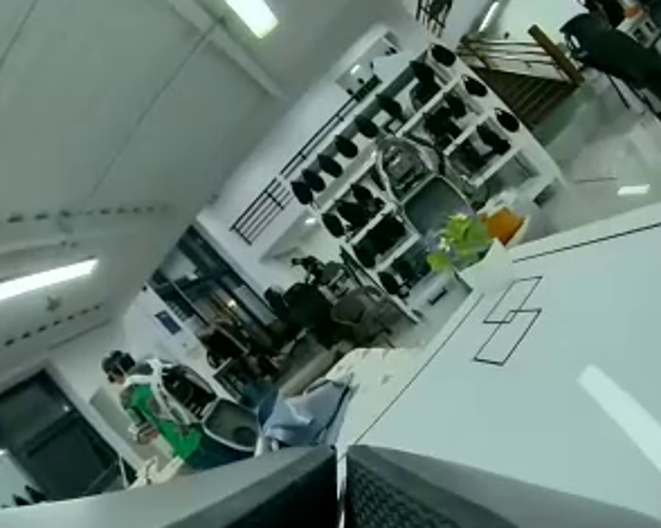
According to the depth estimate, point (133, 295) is 4.14 meters from the camera.
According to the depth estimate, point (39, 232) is 2.17 meters from the camera.
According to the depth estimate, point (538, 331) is 0.37 meters from the camera.
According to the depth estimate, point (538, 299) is 0.42 meters from the camera.
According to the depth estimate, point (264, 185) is 5.08 meters from the camera.
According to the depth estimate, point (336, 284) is 5.45 meters from the camera.
